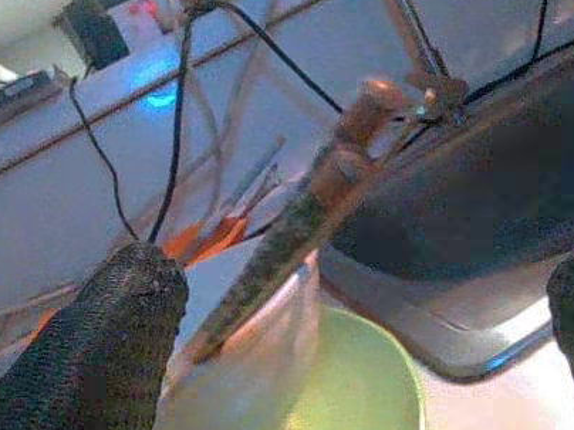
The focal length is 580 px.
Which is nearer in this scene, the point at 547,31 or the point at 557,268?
the point at 557,268

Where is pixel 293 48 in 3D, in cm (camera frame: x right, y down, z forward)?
(0.7, -18.2, 63.8)

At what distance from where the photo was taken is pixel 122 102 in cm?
60.5

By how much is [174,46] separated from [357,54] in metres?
0.20

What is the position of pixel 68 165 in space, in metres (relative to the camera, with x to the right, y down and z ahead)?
(-0.226, -0.050, 0.605)

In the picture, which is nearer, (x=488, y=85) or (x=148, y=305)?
(x=148, y=305)

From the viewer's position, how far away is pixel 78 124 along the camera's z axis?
0.59m

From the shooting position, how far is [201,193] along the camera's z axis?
25.02 inches

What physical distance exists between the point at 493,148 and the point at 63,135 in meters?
0.45

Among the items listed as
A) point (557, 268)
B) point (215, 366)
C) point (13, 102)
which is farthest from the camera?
point (13, 102)

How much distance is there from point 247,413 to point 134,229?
0.46m

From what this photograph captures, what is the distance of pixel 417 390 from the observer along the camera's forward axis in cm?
20.0

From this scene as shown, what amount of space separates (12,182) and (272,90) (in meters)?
0.29

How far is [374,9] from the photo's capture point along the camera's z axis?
651 millimetres

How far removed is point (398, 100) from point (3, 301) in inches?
23.76

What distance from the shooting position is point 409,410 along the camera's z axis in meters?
0.20

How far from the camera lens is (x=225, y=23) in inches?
23.94

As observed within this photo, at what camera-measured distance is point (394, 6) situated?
25.76 inches

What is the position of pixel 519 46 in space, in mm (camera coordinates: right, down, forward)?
(289, -209, 702)

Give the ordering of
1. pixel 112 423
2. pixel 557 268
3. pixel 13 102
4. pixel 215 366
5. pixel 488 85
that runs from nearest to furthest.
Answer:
pixel 112 423
pixel 557 268
pixel 215 366
pixel 13 102
pixel 488 85

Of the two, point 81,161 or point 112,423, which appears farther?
point 81,161

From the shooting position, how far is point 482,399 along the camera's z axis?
0.19m

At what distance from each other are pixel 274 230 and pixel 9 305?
0.58 metres
